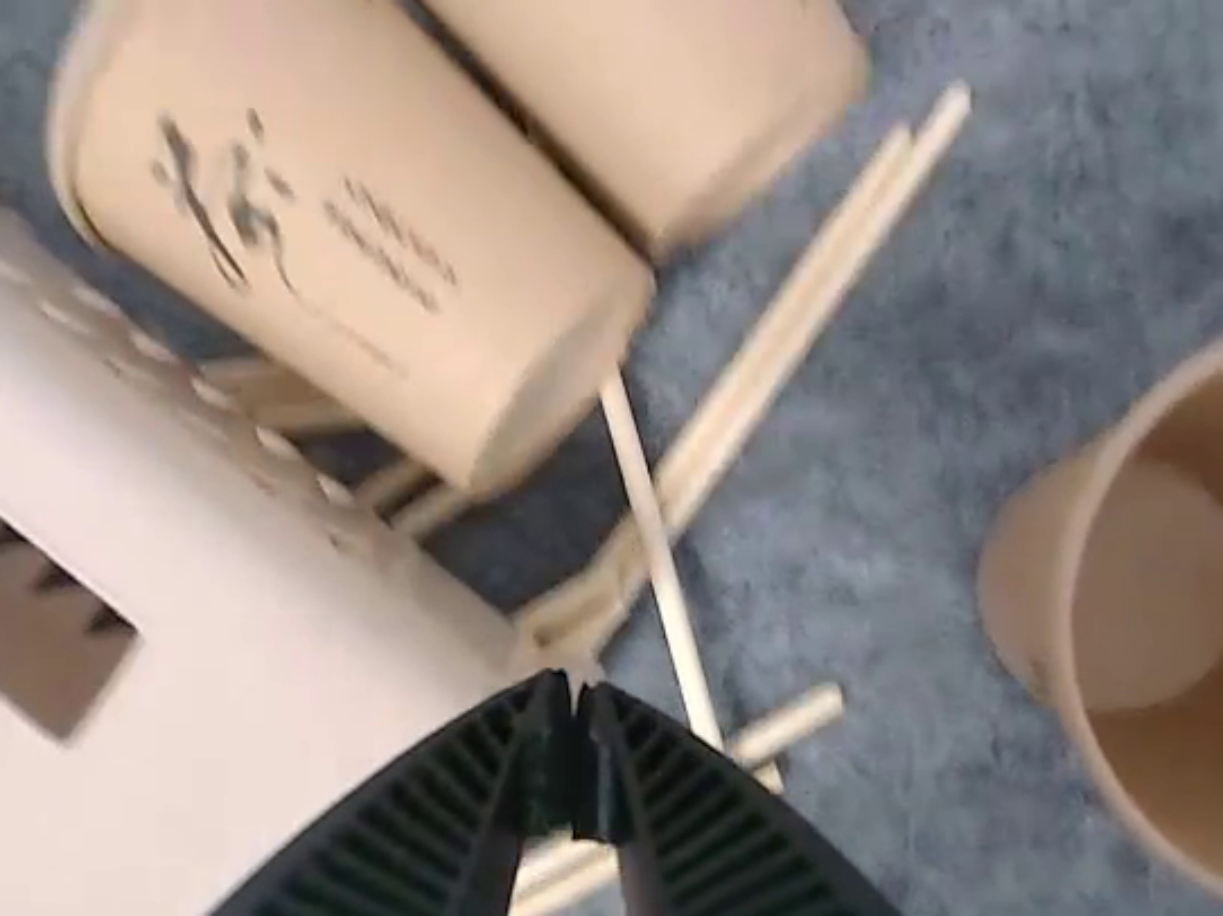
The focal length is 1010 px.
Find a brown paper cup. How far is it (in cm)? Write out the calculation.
Pixel: (296, 159)
Endpoints: (250, 337), (444, 54)
Span in pixels = sqrt((444 - 250)^2 + (337 - 54)^2) = 343 px
Actual span: about 6.1 cm
Distance = focal length * actual span / span in pixels = 1010 * 6.1 / 343 = 18.0 cm
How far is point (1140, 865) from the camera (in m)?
0.211
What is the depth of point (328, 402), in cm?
22.9
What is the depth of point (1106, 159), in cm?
21.1
